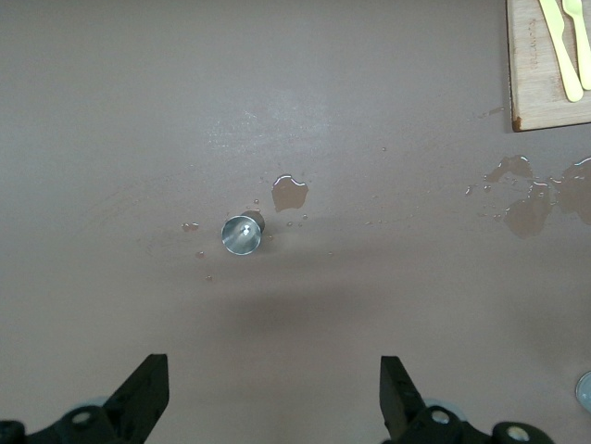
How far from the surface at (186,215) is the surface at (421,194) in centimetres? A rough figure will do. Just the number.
36
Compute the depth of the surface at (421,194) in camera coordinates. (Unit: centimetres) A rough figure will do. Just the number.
55
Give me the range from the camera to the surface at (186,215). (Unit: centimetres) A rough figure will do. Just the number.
54
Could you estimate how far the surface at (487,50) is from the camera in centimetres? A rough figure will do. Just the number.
52
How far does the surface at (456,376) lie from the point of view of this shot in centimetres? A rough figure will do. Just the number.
59
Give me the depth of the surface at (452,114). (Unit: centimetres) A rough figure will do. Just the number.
53
